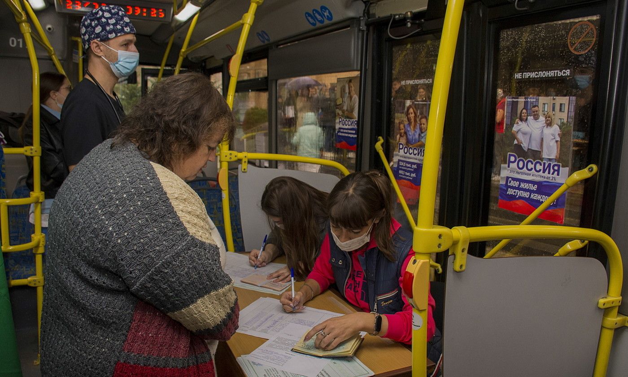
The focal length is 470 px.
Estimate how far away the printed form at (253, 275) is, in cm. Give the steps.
Endpoints: (224, 267), (289, 283)
Real span ≈ 33.9 cm
Span in pixels = √((289 − 224)² + (283 − 267)²) = 67 px
Distance from the camera = focal length × real span / span in pixels = 470 × 33.9 / 67 = 237.8 cm
